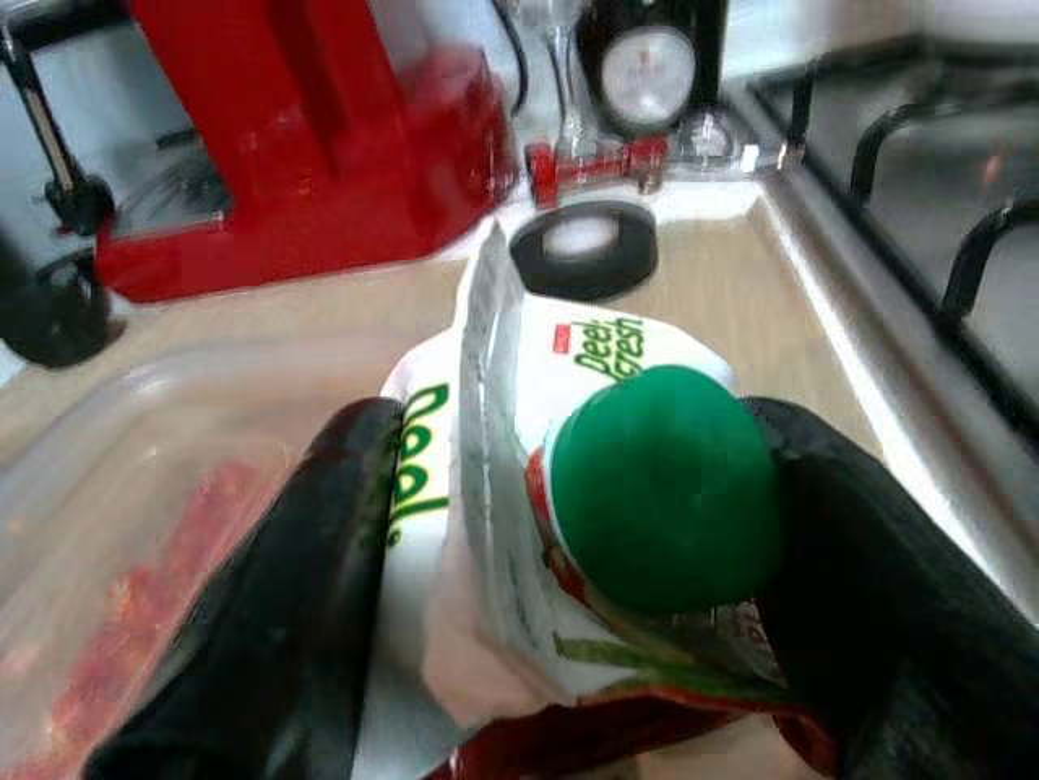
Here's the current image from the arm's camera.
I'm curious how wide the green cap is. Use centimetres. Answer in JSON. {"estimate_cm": 2.5}
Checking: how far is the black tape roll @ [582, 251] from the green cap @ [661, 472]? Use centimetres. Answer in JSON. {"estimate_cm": 25.2}
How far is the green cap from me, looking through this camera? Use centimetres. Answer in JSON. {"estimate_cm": 7.0}
